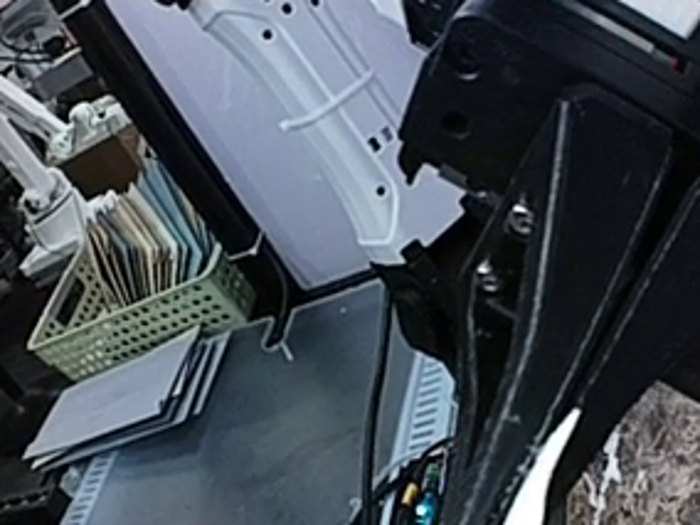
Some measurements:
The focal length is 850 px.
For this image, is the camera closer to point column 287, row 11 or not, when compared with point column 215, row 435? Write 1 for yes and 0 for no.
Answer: 1
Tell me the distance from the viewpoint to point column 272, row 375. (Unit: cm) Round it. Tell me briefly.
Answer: 76 cm.
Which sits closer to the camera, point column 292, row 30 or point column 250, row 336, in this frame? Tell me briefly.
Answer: Point column 292, row 30 is in front.
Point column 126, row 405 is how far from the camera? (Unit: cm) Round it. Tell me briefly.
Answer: Maybe 80 cm.
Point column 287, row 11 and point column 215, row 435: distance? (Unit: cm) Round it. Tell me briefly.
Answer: Roughly 41 cm in a straight line.
